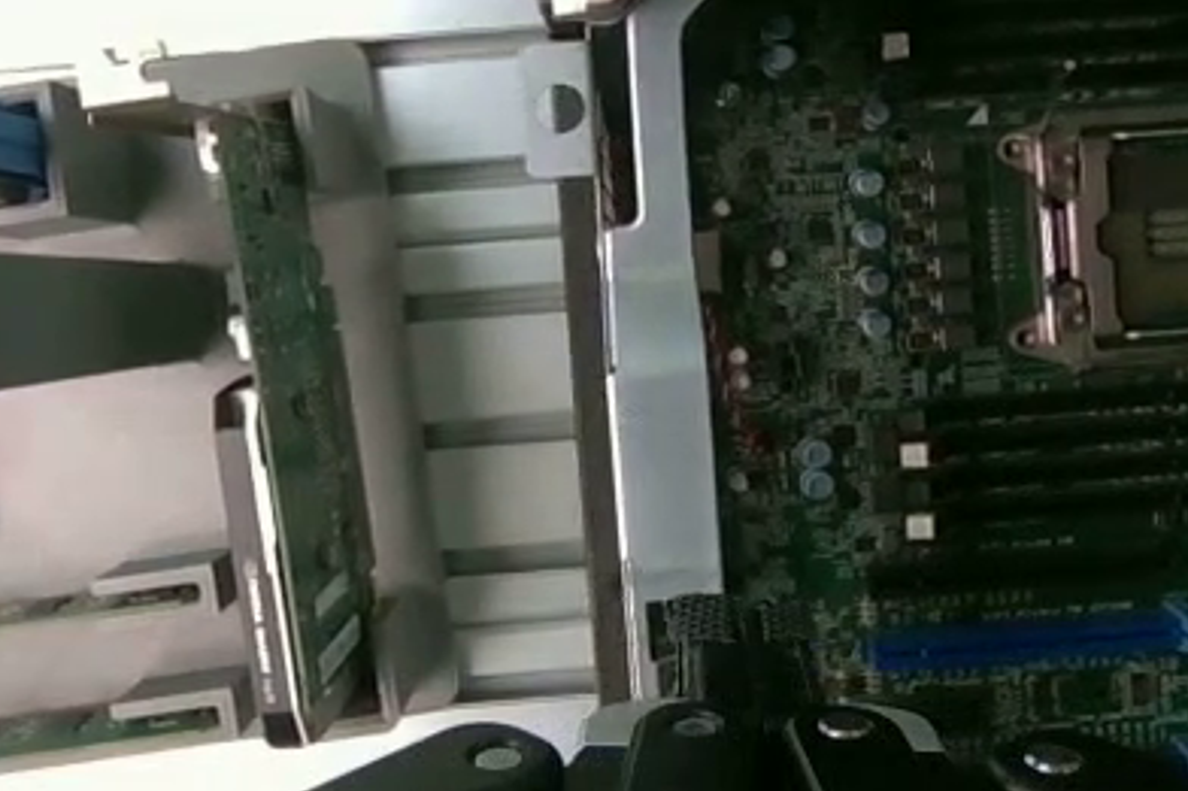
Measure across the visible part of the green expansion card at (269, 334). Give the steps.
Actual span ≈ 15.5 cm
Edge pixels: (235, 111), (330, 719)
Span in pixels = sqrt((330 - 235)^2 + (719 - 111)^2) = 615 px
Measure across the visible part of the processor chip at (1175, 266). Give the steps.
Actual span ≈ 7.4 cm
Edge pixels: (1163, 107), (1182, 358)
Span in pixels = sqrt((1182 - 1163)^2 + (358 - 107)^2) = 252 px
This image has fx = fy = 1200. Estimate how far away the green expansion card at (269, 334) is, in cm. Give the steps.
Depth = focal length * actual span / span in pixels = 1200 * 15.5 / 615 = 30.2 cm
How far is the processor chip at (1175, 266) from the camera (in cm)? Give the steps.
Depth = focal length * actual span / span in pixels = 1200 * 7.4 / 252 = 35.2 cm
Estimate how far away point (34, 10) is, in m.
0.367
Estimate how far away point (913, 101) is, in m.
0.351
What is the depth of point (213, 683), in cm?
34.5
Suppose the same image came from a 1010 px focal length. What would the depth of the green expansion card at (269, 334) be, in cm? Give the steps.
Depth = focal length * actual span / span in pixels = 1010 * 15.5 / 615 = 25.5 cm
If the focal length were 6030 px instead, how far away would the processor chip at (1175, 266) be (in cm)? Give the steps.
Depth = focal length * actual span / span in pixels = 6030 * 7.4 / 252 = 177.1 cm
